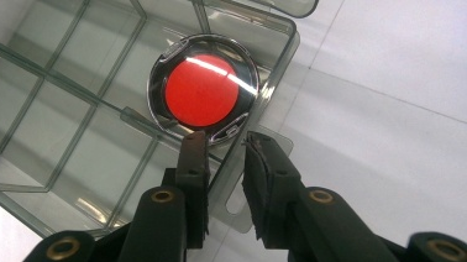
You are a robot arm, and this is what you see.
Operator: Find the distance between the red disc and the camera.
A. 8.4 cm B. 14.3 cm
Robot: B
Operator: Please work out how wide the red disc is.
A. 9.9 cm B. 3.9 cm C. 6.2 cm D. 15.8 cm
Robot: B
